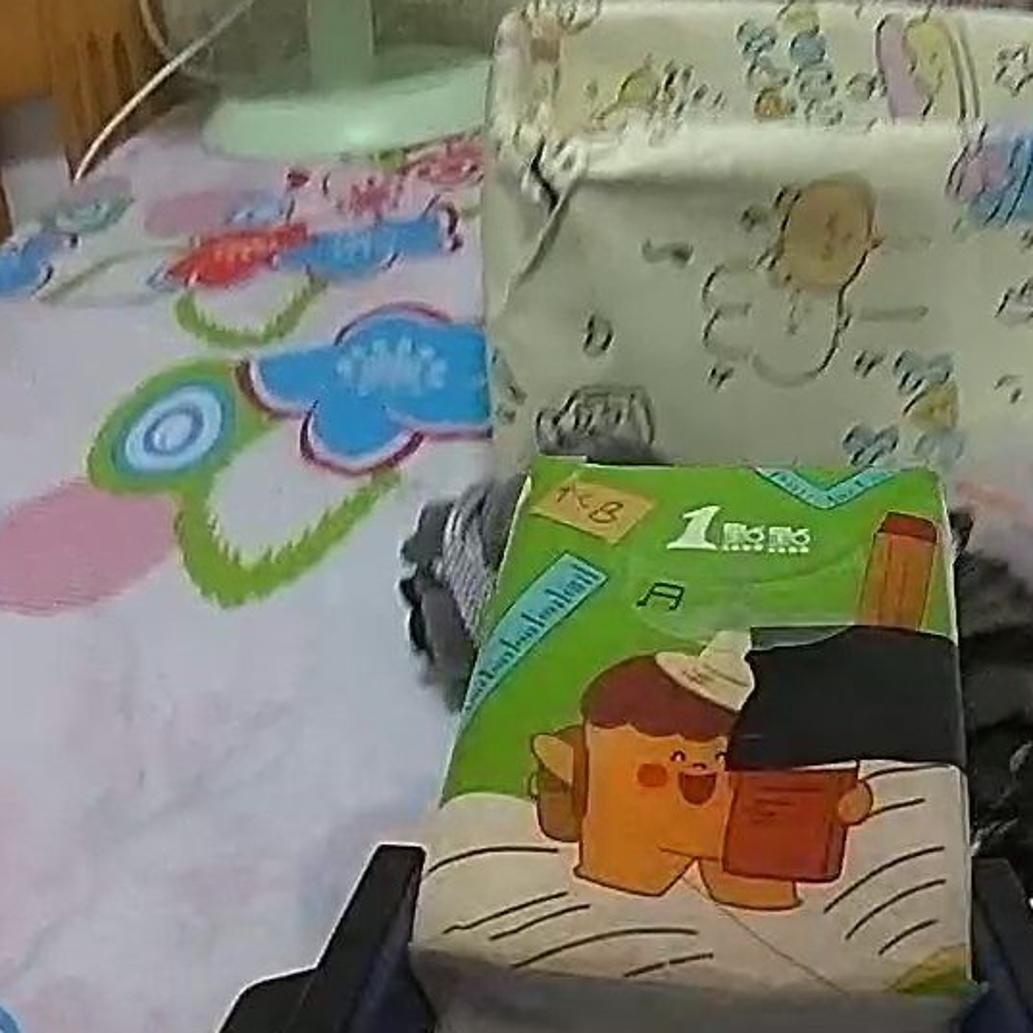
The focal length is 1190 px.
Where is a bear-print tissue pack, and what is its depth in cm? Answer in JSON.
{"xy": [695, 843], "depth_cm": 10.7}
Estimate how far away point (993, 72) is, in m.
0.34
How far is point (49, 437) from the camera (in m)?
0.31
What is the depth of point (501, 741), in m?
0.12
